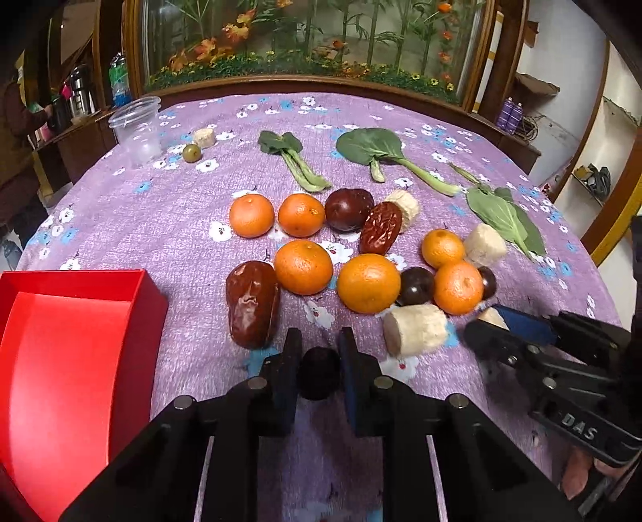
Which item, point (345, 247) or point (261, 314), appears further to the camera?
point (345, 247)

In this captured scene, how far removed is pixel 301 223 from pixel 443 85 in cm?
142.1

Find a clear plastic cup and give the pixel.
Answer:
(137, 129)

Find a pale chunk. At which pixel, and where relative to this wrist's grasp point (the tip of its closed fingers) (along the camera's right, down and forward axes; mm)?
(205, 137), offset (-152, -210, 135)

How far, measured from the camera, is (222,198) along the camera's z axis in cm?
20.5

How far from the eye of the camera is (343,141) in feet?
0.937

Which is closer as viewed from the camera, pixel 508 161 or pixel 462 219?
pixel 462 219

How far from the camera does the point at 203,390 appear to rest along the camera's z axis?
107mm

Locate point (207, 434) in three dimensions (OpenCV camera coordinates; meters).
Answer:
(-0.038, 0.055, 0.063)

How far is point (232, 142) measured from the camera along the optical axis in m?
0.287

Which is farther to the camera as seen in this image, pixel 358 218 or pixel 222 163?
pixel 222 163

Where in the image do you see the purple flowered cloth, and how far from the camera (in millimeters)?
(161, 225), 178 millimeters

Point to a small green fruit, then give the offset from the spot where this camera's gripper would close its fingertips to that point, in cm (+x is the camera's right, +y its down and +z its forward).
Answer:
(191,153), offset (-15.2, -17.4, 10.9)

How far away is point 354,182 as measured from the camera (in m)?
0.239

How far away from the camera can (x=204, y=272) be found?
15.5cm

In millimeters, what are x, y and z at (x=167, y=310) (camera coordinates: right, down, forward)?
(-97, 25, 133)

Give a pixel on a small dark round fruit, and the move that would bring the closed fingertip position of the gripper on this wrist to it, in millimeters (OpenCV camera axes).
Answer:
(319, 374), offset (0, 14, -22)

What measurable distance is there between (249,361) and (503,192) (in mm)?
384

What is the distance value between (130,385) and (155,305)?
5.1cm

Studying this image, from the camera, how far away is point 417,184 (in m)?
0.253

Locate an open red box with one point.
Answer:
(60,341)

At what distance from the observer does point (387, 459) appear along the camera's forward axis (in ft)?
0.161

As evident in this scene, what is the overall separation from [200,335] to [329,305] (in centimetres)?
7.9
